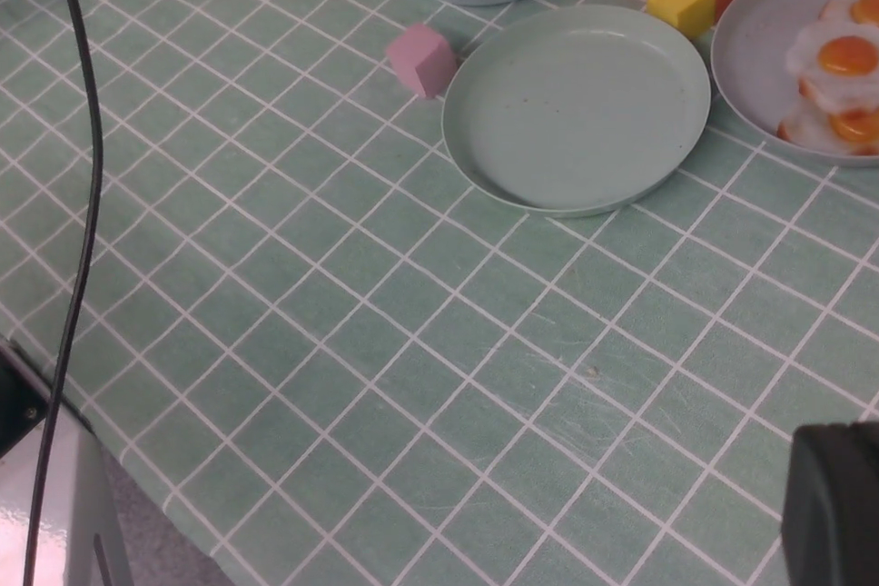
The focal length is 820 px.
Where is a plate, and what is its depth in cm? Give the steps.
Location: (578, 94)
Endpoints: (444, 133), (710, 89)
Size in the image = √((710 - 444)² + (133 - 89)²) = 270 px
Actual size ≈ 18.5 cm
Depth = focal length · actual size / size in the image = 820 · 18.5 / 270 = 56.2 cm
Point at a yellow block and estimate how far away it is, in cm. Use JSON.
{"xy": [679, 2], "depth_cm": 57.7}
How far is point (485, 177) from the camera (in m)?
0.569
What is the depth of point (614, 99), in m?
0.582
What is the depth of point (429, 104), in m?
0.624
